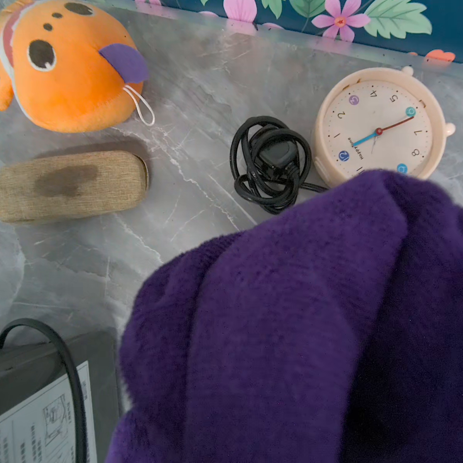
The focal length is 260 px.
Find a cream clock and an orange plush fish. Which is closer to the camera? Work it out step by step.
Cream clock: pixel (379, 124), depth ≈ 26.6 cm
Orange plush fish: pixel (61, 68), depth ≈ 21.4 cm
Depths: 21.4 < 26.6
Closer to the camera: orange plush fish
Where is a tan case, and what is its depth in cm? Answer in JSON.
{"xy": [69, 186], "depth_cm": 26.2}
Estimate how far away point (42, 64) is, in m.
0.213
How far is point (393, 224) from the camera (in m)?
0.066
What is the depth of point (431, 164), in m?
0.254
